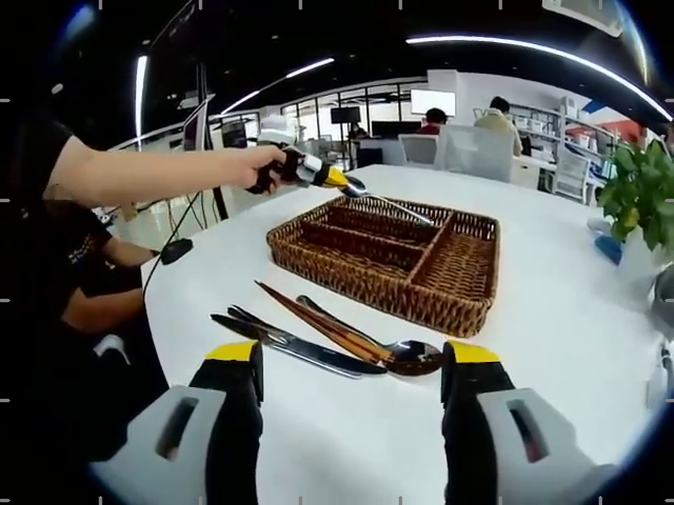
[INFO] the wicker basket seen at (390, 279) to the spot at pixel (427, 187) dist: 59.8 centimeters
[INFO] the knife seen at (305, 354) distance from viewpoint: 21.4 centimeters
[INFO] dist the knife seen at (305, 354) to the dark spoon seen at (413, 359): 11.1 centimeters
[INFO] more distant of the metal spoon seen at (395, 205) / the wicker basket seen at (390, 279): the metal spoon
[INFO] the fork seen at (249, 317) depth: 26.4 centimeters
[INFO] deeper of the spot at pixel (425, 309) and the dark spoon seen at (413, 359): the spot at pixel (425, 309)
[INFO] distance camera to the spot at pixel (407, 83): 415.3 centimeters
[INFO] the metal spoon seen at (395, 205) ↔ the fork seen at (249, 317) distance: 34.7 centimeters
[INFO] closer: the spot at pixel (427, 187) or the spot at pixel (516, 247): the spot at pixel (516, 247)
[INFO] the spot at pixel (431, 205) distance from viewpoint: 42.4 centimeters
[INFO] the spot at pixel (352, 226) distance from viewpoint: 45.4 centimeters
